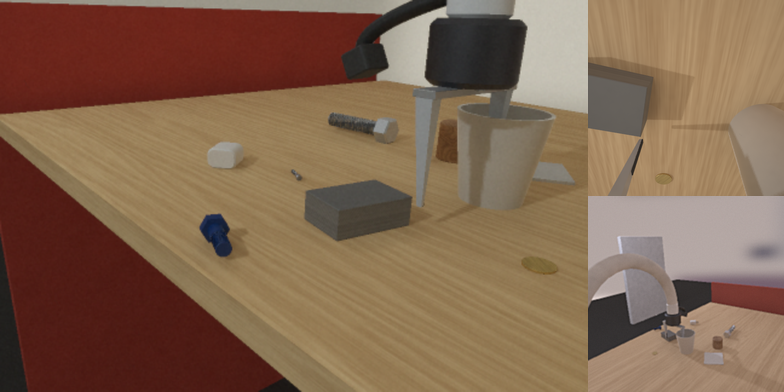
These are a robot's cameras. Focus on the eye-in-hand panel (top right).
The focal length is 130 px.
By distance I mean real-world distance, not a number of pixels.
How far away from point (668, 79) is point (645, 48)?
31 mm

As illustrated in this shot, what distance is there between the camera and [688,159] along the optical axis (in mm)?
161

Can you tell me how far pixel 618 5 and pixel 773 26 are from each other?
0.378ft

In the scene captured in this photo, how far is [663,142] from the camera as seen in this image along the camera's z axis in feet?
0.48

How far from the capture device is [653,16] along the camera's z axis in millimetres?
90

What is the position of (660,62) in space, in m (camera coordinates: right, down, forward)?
(-0.021, -0.030, 0.105)

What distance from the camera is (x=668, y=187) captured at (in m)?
0.19

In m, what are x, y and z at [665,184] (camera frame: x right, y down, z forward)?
(-0.030, 0.123, 0.179)

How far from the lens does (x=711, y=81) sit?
0.379ft

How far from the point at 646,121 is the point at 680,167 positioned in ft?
0.27

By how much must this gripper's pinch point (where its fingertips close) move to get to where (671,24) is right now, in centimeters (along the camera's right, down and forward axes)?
(-1.8, -9.6, -2.7)

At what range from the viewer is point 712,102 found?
12.6 cm

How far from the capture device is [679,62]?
0.11 m

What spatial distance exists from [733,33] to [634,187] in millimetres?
231

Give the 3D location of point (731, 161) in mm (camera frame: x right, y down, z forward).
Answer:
(58, 82, 166)

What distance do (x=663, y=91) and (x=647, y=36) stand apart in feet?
0.15

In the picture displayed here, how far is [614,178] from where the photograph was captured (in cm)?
17.1

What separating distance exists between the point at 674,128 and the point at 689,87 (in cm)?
4.9

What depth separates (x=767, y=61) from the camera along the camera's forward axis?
11.1 centimetres
